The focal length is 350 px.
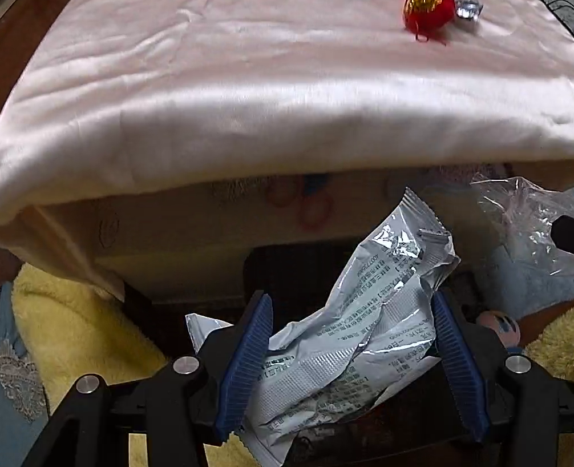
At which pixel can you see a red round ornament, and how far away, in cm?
(427, 7), 19.6 cm

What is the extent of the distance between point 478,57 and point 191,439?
272 mm

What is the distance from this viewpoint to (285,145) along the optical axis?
0.174 metres

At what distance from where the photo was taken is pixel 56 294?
374 mm

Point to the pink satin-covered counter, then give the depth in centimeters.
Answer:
[216,41], 19.4 centimeters

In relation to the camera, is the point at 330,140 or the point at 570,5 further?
the point at 570,5

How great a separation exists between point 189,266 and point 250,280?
80 millimetres

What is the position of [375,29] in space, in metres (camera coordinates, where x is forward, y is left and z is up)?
(0.209, -0.057, 0.141)

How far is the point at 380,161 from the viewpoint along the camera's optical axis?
18.5 centimetres

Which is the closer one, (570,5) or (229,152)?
(229,152)

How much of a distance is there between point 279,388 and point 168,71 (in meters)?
0.171

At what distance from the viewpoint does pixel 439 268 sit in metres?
0.120

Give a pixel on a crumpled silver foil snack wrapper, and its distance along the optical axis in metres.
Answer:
(359, 343), 0.108 metres

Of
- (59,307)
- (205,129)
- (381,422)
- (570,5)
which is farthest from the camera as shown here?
(570,5)

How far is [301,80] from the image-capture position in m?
0.178

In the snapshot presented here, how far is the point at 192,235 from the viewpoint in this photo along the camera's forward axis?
12.30 inches

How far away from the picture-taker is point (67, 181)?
16.3cm

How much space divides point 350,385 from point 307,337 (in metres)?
0.022

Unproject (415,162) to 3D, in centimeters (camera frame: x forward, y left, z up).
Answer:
(18.7, -7.2, 4.0)

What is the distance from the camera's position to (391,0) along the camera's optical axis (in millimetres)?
231
